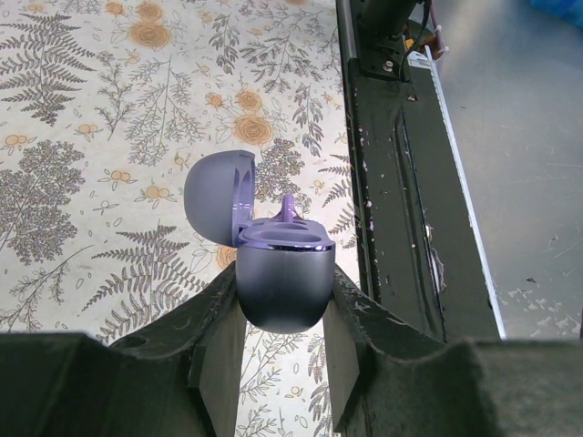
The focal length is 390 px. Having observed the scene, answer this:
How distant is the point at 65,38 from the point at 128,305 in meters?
0.307

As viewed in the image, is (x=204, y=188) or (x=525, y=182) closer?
(x=204, y=188)

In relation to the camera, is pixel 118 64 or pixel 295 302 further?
pixel 118 64

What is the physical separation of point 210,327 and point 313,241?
35mm

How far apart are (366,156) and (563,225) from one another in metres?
0.253

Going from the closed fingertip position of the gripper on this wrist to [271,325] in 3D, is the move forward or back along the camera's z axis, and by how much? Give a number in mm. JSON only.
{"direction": "back", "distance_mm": 45}

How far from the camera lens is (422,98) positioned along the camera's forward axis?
50.8cm

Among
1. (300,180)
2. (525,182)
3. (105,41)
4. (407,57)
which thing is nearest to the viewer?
(300,180)

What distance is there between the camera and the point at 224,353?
0.315 ft

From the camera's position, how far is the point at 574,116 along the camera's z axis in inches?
22.67

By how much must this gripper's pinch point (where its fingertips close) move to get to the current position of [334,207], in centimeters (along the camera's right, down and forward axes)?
(4.6, -3.2, 24.9)

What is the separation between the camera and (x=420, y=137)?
0.474 m

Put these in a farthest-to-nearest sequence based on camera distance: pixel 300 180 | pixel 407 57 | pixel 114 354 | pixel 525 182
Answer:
pixel 407 57 → pixel 525 182 → pixel 300 180 → pixel 114 354

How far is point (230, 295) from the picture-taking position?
10.8 cm

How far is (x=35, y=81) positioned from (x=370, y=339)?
436 mm

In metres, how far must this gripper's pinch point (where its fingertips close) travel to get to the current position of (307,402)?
0.199

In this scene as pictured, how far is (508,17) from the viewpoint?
67.0 centimetres

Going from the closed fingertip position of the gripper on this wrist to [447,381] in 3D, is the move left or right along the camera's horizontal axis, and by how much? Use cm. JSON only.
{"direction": "right", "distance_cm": 1.9}

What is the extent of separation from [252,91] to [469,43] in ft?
1.229

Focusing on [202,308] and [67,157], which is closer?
[202,308]

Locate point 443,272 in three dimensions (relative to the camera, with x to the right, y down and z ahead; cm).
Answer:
(15.1, 5.4, 38.8)

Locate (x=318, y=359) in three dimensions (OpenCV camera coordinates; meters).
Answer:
(0.022, 0.116, 0.322)

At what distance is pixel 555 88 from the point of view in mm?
598

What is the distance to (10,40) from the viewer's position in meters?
0.398

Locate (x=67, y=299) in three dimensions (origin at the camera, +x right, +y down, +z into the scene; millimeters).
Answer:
(-171, 63, 297)

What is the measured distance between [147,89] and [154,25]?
0.104 m

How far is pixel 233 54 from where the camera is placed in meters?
0.468
